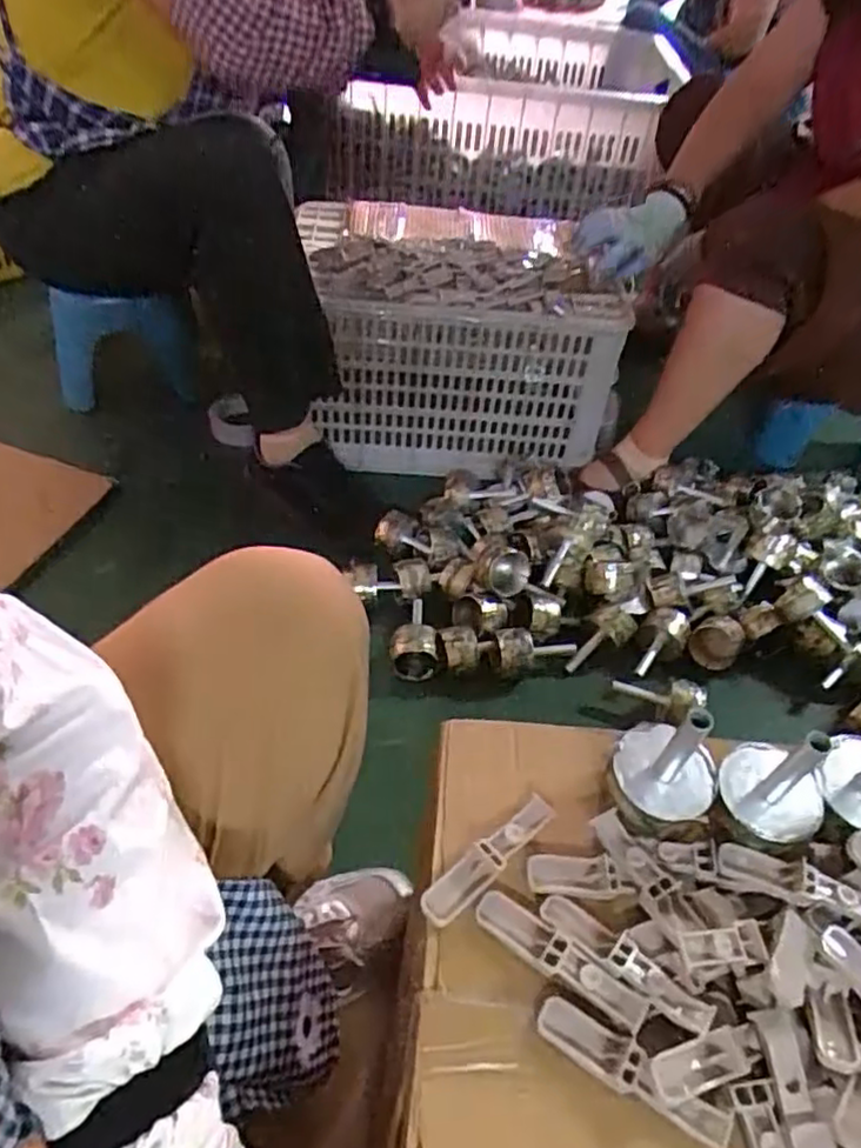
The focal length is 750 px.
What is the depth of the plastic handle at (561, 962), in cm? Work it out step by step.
Endpoints: (478, 902), (645, 1021)
Real span ≈ 11.1 cm
Apparent span = √((645 - 478)² + (1021 - 902)²) = 205 px
Depth = focal length · real span / apparent span = 750 · 11.1 / 205 = 40.6 cm
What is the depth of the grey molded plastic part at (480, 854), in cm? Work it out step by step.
Endpoints: (427, 919), (546, 802)
Real span ≈ 9.9 cm
Apparent span = √((546 - 427)² + (919 - 802)²) = 167 px
Depth = focal length · real span / apparent span = 750 · 9.9 / 167 = 44.5 cm
